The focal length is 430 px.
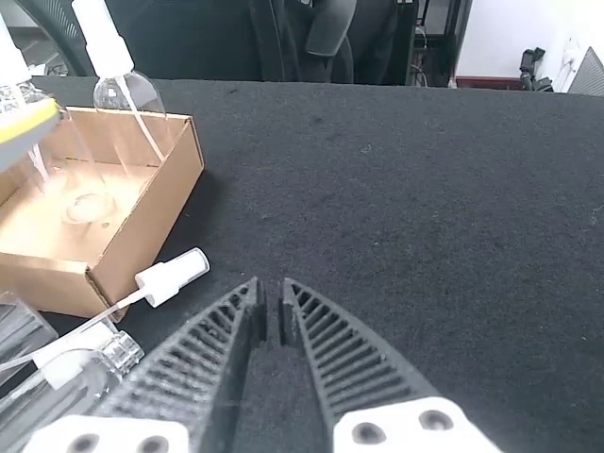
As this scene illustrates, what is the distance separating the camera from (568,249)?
302 millimetres

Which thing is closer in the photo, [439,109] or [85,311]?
[85,311]

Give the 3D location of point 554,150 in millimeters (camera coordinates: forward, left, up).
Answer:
(372, -224, 62)

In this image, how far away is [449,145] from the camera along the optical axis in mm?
384

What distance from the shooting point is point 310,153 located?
392 millimetres

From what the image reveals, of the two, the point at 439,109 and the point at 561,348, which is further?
the point at 439,109

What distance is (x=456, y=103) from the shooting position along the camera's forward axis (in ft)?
1.402

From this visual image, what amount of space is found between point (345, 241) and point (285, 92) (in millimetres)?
219

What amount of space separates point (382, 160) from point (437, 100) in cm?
11.1

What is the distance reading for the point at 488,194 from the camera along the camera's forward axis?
34.1 centimetres

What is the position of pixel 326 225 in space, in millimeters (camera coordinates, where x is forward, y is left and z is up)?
(332, -24, -2)

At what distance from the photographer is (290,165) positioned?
0.382 metres

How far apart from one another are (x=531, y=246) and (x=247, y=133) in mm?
263

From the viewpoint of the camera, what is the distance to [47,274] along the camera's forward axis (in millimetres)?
268

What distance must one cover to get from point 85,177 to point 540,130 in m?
0.414

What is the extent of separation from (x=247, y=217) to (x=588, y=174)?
0.279 metres

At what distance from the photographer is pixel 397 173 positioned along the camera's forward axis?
1.198 ft

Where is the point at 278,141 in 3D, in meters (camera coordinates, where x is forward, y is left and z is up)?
(0.407, 0.015, 0.078)

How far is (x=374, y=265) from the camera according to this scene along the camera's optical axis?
11.95 inches

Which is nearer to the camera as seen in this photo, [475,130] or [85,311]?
[85,311]

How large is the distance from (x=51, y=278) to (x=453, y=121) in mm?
357
